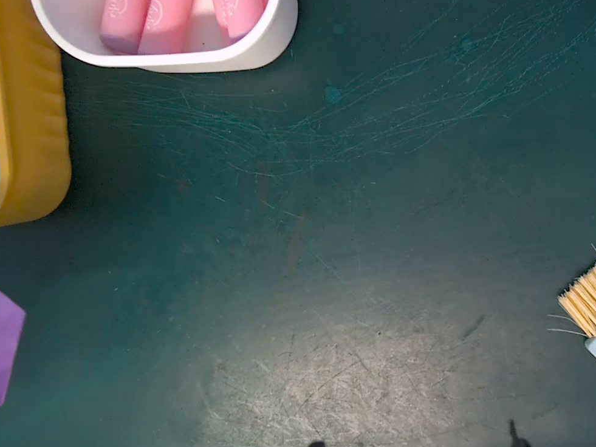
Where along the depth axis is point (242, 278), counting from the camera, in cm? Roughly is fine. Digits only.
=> 36
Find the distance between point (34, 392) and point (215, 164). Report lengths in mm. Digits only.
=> 245
